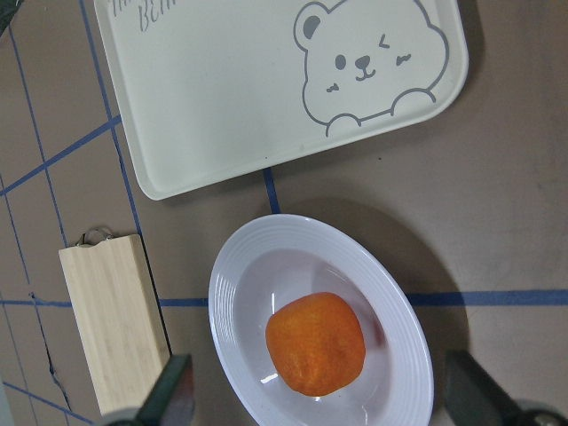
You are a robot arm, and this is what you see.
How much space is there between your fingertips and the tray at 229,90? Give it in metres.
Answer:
0.284
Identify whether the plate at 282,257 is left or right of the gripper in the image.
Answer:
left
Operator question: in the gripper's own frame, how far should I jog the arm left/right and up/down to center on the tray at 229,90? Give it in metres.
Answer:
left: 0.064, up: 0.145
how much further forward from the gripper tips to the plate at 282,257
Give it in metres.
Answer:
0.185
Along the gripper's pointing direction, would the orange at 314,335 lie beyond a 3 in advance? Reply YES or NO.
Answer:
YES
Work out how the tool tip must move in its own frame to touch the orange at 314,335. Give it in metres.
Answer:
right: 0.008, down: 0.040, forward: 0.122
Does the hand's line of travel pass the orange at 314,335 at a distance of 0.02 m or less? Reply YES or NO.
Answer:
NO
